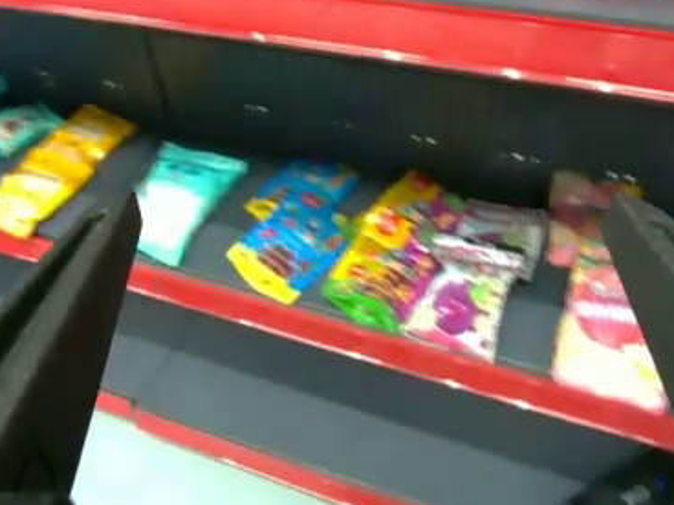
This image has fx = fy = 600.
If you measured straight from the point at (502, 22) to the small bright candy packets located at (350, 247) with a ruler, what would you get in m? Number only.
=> 0.407
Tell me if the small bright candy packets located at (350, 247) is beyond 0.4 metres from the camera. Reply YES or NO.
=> YES
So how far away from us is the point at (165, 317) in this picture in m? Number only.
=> 1.166
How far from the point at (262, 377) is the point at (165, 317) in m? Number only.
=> 0.245
